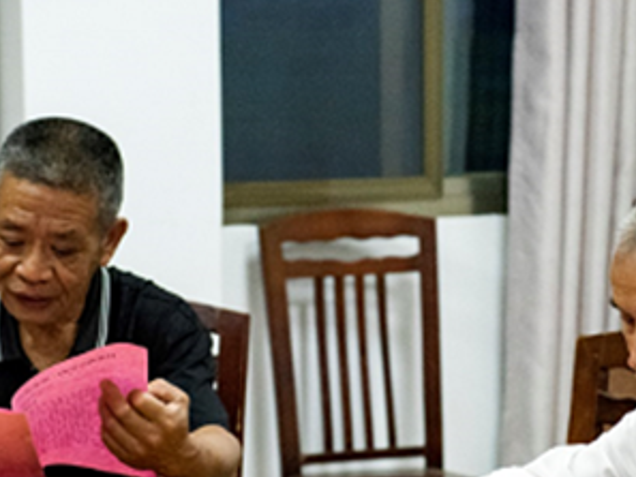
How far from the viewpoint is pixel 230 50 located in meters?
4.24

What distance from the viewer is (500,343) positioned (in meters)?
4.44

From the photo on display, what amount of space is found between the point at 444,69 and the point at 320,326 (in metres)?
0.86

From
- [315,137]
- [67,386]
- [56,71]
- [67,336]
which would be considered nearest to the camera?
[67,386]

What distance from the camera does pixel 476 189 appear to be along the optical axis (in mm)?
4494

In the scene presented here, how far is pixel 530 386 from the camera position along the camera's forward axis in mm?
4310

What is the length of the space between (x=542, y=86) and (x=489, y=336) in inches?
25.4

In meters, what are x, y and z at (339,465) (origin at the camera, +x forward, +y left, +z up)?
(4.29, -0.05, -0.56)

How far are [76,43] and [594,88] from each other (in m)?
1.38

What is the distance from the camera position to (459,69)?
4534 mm

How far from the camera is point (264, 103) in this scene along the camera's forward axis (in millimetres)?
4286

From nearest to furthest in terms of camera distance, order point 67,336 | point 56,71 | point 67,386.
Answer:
point 67,386 < point 67,336 < point 56,71

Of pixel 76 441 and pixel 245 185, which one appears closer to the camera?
pixel 76 441

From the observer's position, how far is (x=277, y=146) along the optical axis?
4.30 metres

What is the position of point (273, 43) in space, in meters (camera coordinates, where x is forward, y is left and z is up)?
(4.30, 0.11, 0.48)

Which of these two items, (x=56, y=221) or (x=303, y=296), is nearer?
(x=56, y=221)

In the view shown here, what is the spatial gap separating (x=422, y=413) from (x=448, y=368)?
15cm

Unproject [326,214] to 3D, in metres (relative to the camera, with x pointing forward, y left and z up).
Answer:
(4.02, -0.02, 0.05)

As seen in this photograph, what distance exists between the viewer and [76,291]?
246 centimetres

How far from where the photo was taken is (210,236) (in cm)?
383

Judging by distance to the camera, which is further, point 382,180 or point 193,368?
point 382,180

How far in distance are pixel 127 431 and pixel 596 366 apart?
66cm

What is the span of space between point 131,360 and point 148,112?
5.55 ft
